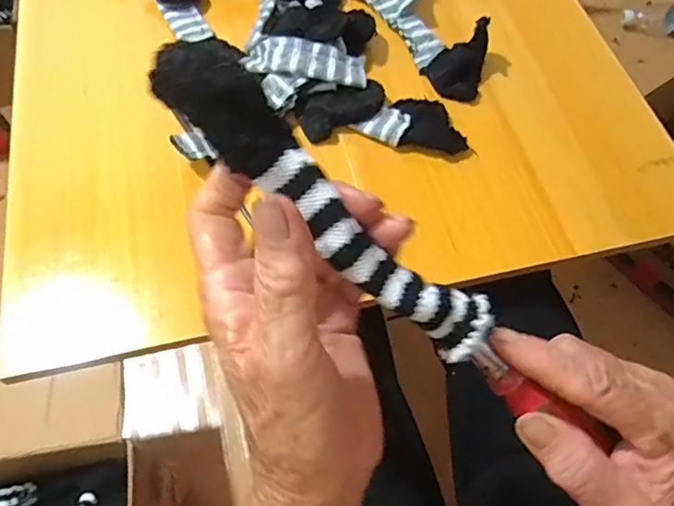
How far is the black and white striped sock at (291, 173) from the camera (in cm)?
22.0
